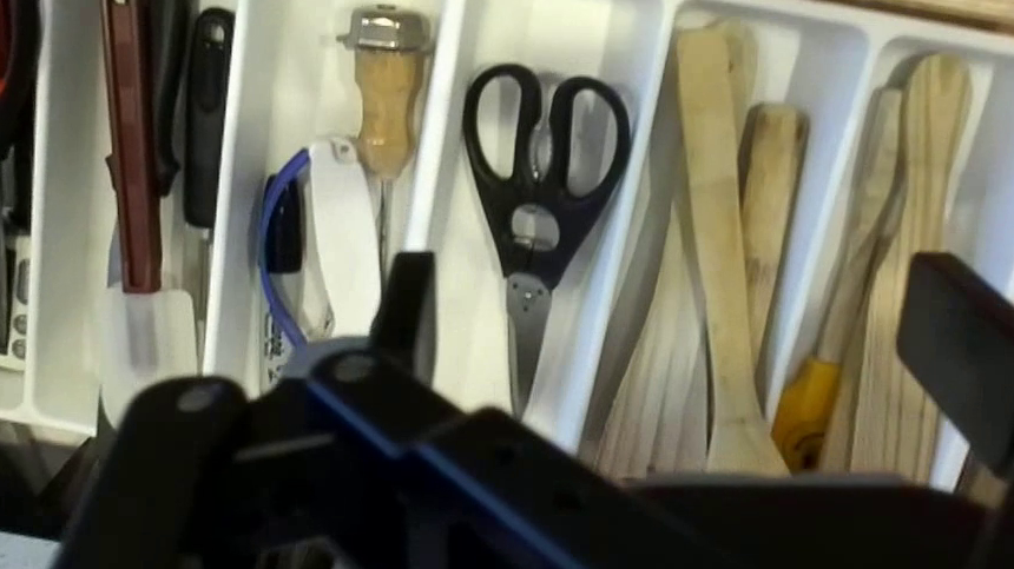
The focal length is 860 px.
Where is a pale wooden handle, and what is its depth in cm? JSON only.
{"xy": [387, 70], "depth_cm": 40.4}
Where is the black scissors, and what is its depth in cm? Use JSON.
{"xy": [534, 260], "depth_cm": 43.7}
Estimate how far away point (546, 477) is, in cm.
8.8
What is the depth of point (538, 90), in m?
0.41
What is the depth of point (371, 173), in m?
0.43
